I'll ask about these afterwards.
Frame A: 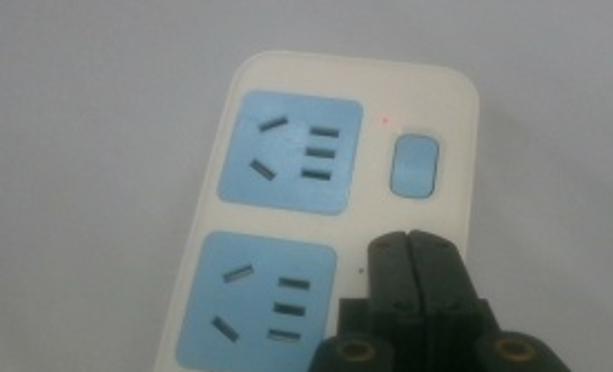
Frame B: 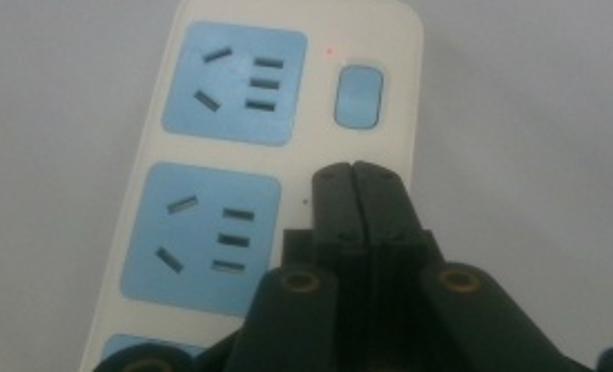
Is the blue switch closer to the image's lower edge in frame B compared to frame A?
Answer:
no
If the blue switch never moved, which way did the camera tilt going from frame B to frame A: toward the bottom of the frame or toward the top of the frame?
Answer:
toward the top of the frame
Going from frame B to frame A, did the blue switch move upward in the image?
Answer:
no
